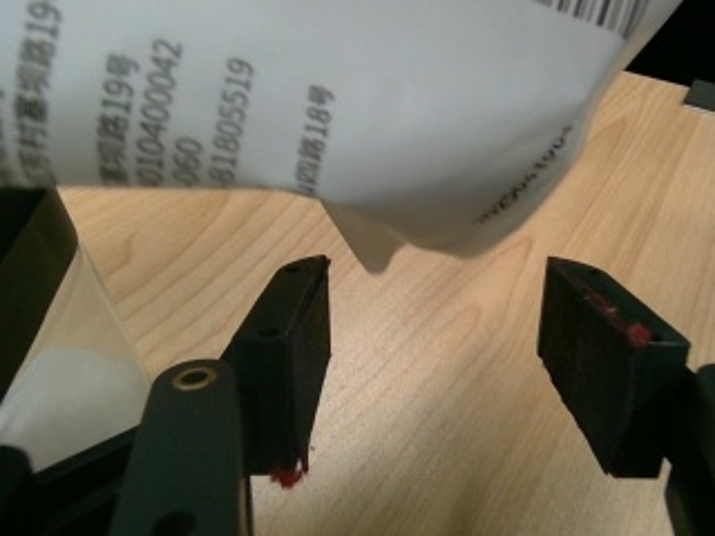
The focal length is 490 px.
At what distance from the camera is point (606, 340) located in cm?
7.3

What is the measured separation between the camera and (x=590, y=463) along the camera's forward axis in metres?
0.131

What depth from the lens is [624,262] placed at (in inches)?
7.55

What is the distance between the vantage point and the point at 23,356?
0.076 m

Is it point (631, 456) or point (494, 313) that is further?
point (494, 313)

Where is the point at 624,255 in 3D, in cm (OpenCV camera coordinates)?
(11.1, -0.5, 19.5)

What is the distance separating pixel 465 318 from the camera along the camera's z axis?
17.0 cm

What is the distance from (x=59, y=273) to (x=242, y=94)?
0.061m

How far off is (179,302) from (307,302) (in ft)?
0.353

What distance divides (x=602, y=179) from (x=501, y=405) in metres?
0.149

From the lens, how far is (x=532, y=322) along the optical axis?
169 mm

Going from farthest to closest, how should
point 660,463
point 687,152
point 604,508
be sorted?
point 687,152, point 604,508, point 660,463

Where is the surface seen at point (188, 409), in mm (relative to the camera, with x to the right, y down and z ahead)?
(-21, 18, 62)

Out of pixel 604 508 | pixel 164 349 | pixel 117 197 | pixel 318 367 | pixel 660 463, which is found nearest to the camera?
pixel 660 463

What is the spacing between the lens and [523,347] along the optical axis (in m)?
0.161

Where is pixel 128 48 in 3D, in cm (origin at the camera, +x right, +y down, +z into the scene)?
(-2.0, -1.9, 4.3)

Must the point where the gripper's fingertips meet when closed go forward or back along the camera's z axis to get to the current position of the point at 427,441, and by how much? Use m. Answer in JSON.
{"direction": "forward", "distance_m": 0.025}

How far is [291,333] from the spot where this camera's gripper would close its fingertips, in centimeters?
4.8

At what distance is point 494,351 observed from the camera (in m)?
0.160

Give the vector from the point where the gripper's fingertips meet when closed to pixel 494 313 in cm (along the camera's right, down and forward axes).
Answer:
(3.3, 0.9, 5.9)

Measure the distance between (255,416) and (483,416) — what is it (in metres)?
0.090

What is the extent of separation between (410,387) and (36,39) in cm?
13.0

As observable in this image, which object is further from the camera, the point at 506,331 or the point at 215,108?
the point at 506,331

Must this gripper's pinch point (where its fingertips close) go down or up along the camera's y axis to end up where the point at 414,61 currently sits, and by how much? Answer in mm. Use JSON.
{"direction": "up", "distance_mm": 28}

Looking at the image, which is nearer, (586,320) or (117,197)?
(586,320)

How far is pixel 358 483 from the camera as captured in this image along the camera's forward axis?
5.09 inches

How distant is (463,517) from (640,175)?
0.201 m
